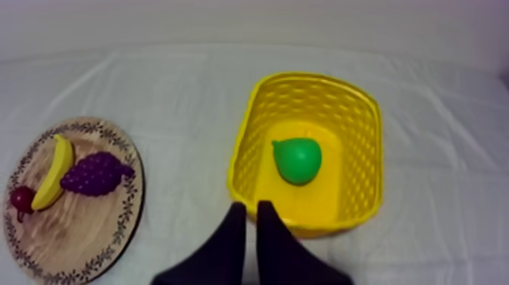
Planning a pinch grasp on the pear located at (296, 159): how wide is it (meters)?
0.063 m or so.

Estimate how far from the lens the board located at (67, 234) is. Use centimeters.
That's 37.0 cm.

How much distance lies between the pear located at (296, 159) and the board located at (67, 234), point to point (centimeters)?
approx 37.0 cm

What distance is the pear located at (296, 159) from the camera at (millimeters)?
Its depth is about 389 mm.

